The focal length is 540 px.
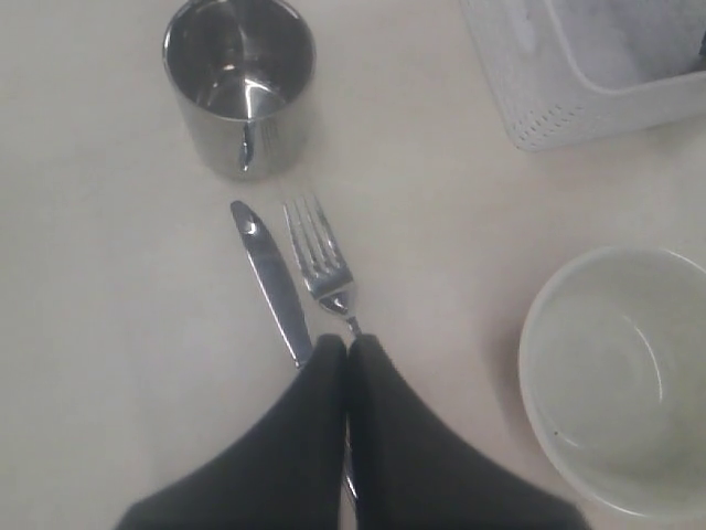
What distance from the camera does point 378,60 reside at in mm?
343

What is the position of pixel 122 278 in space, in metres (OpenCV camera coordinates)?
(-0.119, 0.020, 0.285)

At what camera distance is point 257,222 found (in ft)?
0.985

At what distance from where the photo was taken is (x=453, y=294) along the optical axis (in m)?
0.307

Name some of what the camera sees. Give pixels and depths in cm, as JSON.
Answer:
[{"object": "knife", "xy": [270, 282], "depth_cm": 29.2}]

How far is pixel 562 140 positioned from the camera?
33.3 cm

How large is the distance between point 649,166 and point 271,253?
0.802 ft

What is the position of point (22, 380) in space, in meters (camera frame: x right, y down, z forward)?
(-0.159, 0.068, 0.266)

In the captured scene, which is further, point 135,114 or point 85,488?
point 135,114

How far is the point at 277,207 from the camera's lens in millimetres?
305

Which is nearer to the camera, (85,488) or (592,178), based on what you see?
(85,488)

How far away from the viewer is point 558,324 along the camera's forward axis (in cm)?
29.7

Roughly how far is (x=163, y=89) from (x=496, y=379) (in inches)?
9.83

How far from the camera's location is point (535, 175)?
1.101 feet

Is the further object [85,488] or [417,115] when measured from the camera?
[417,115]

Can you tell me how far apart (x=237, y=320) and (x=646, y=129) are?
0.934 ft

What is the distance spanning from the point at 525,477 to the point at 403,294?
0.369 feet

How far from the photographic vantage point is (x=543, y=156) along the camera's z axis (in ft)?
1.114
